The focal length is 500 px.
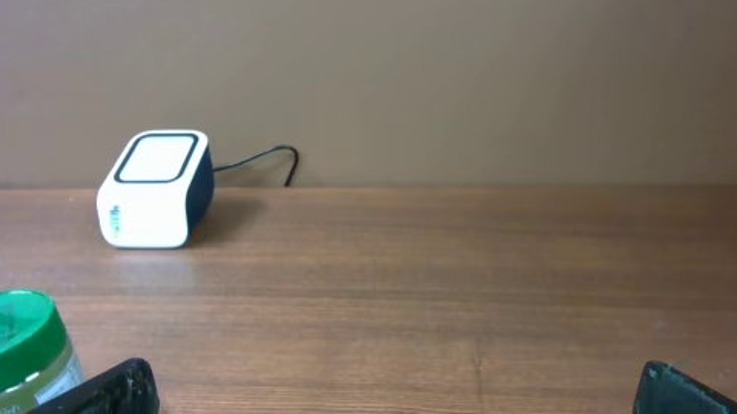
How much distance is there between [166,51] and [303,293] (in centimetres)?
35.1

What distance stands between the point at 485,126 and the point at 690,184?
0.284m

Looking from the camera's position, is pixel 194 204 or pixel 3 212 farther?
pixel 3 212

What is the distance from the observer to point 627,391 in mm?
325

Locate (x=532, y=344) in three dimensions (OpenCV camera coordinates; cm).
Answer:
(12.4, 10.4, 37.2)

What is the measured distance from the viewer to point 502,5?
1.795 feet

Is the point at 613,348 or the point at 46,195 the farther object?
the point at 46,195

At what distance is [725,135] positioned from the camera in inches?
23.40

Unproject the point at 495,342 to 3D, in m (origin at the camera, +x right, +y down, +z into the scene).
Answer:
(0.097, 0.103, 0.375)

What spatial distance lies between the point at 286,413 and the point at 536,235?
318mm

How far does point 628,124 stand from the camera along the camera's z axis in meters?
0.597

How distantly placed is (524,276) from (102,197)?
1.361ft

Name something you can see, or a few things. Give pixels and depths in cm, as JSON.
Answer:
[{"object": "white scanner", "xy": [157, 189], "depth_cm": 50.0}]

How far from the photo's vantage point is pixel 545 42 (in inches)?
22.10

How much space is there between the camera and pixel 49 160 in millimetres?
666

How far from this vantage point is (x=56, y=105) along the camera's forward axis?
632 millimetres

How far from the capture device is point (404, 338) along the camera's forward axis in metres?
0.383
